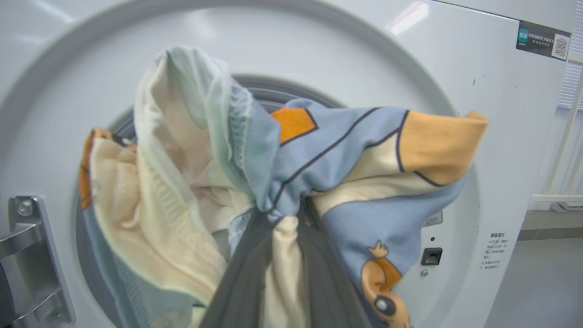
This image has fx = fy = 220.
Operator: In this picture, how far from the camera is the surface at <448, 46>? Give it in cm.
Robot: 17.9 cm
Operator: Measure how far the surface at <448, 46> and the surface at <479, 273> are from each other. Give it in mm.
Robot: 243 mm
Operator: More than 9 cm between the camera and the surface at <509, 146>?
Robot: yes
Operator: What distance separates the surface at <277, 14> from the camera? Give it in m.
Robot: 0.165 m
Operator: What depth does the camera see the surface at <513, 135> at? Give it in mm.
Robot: 204 mm
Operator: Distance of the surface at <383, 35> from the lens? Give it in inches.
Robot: 6.7 in
